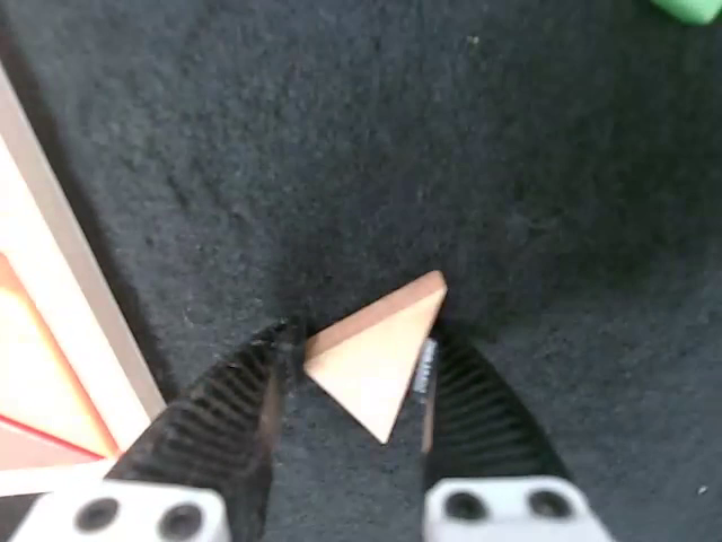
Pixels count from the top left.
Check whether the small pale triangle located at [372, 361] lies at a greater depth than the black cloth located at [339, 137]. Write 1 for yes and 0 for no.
1
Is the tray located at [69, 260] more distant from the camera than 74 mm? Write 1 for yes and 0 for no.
1
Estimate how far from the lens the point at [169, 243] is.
100 mm.
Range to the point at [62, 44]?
81 mm.
